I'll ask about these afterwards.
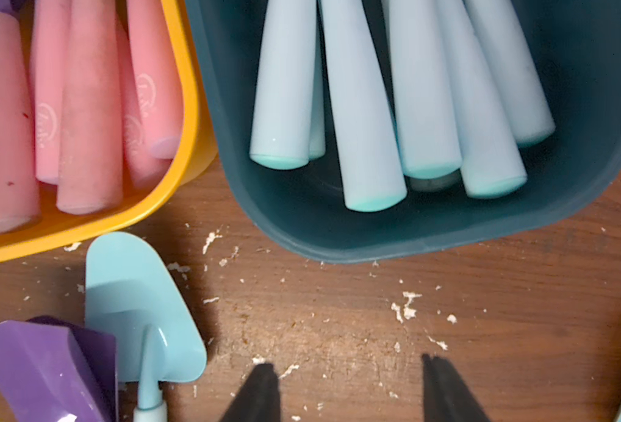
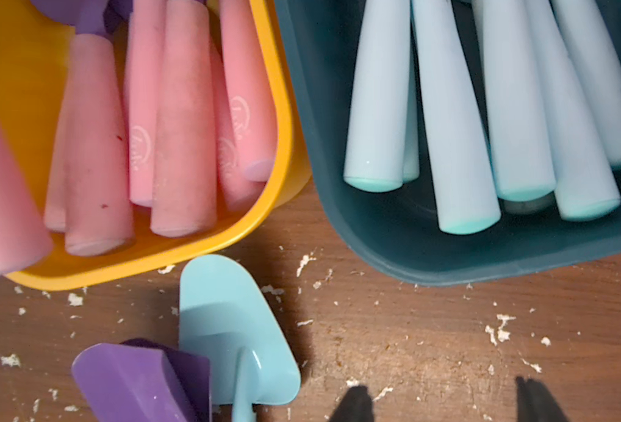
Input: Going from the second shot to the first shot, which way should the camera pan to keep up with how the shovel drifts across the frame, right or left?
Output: left
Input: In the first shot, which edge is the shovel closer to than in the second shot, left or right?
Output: left
